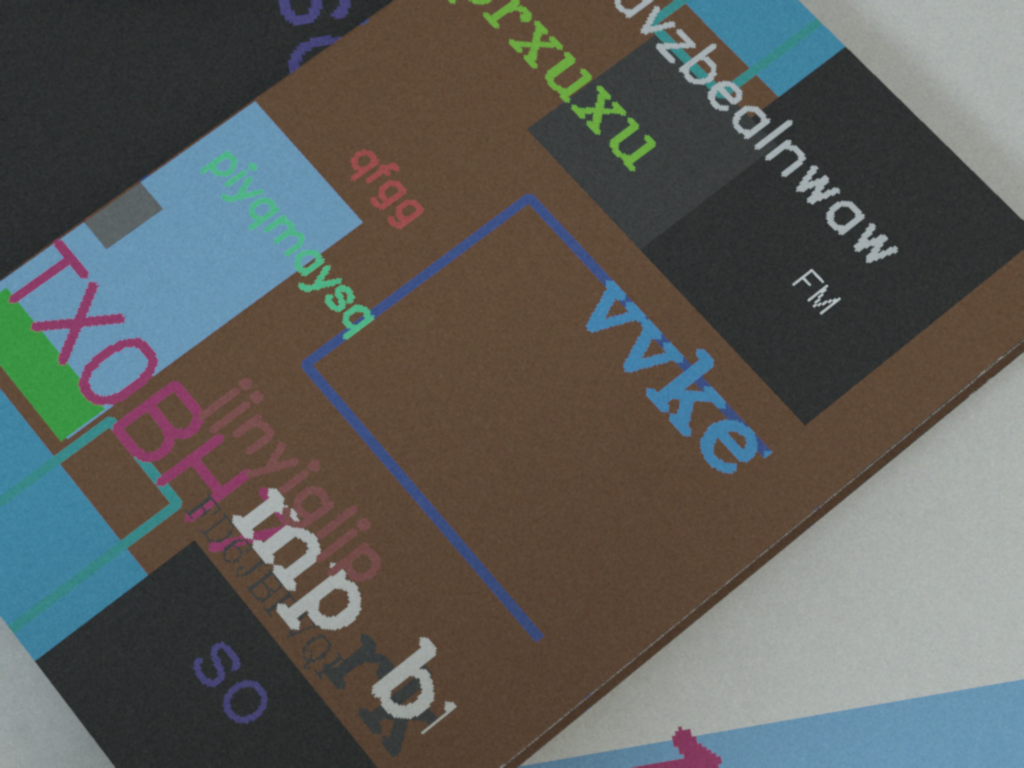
Checking: how far is the point at 301,163 from my camera right now?
1. 41.0 cm 2. 21.6 cm 3. 6.0 cm 4. 11.4 cm
1. 41.0 cm
From the camera's point of view, is the point at 253,628 more than 80 cm away?
1. Yes 2. No
2. No
What's the distance from my viewpoint to the point at 52,85?
1. 43.0 cm 2. 19.1 cm 3. 28.7 cm
1. 43.0 cm
What's the spatial distance between the point at 52,85 and the point at 182,569?
1. 10.9 cm 2. 23.8 cm
1. 10.9 cm
distance from camera to the point at 947,68?
1. 87.5 cm 2. 42.8 cm
2. 42.8 cm
Based on this photo, what's the distance between the point at 301,163 and the point at 253,628?
1. 40.4 cm 2. 9.0 cm 3. 19.1 cm
2. 9.0 cm
